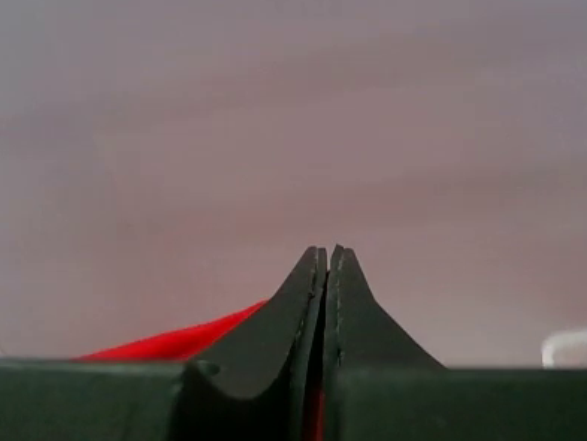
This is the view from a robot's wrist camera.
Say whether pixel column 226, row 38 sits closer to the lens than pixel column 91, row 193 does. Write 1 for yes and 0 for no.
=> 1
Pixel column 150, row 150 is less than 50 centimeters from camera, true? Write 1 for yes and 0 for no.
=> 0
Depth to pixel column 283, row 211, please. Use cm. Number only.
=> 82.5
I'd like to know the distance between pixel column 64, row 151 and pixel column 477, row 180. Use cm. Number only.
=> 57.6
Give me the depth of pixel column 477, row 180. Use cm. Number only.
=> 72.6
